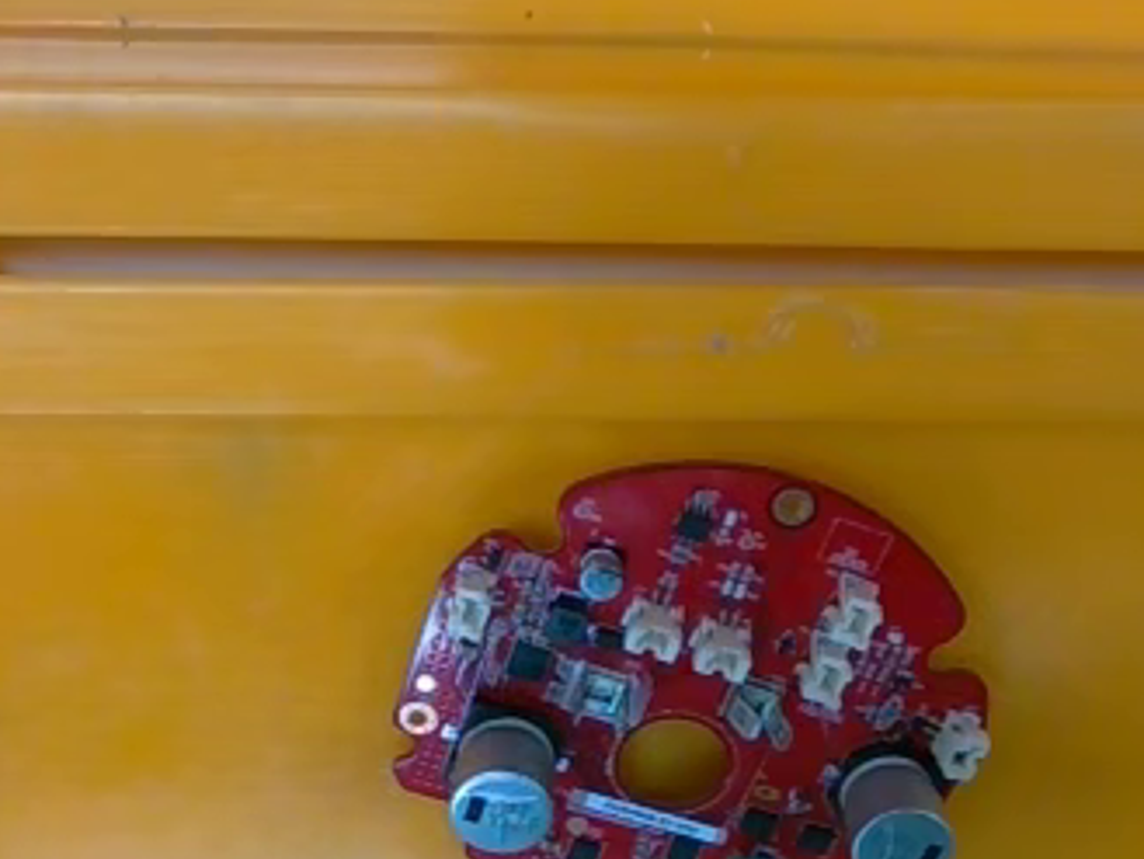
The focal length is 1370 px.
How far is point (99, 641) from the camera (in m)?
0.222
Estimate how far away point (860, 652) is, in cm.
20.9
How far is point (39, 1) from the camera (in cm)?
19.0
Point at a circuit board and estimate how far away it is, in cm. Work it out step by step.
Location: (791, 627)
Endpoints: (401, 697), (982, 697)
Apparent span = 982 - 401 = 581 px
Real span ≈ 9.3 cm
Distance = focal length × real span / apparent span = 1370 × 9.3 / 581 = 21.9 cm
